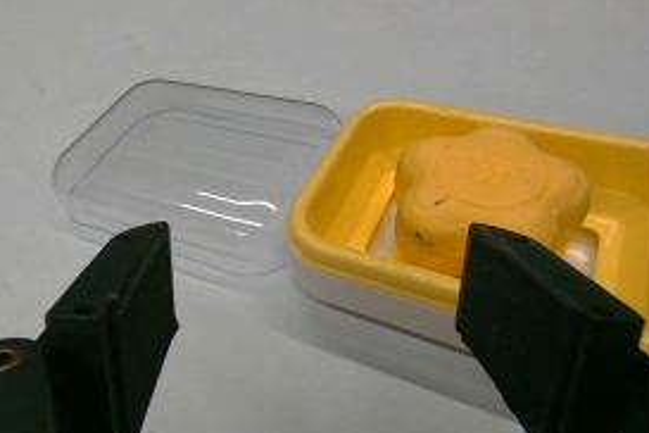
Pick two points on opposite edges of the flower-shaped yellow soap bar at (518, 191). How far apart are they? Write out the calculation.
Actual size ≈ 6.2 cm
Edge pixels: (398, 215), (585, 178)
Size in the image = √((585 - 398)² + (215 - 178)²) = 191 px
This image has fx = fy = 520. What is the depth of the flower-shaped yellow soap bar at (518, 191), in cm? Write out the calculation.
Distance = focal length · actual size / size in the image = 520 · 6.2 / 191 = 16.9 cm
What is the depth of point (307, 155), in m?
0.262
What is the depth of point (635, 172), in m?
0.188
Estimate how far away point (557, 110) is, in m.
0.257
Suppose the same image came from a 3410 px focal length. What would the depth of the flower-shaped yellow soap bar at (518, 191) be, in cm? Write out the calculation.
Distance = focal length · actual size / size in the image = 3410 · 6.2 / 191 = 110.7 cm
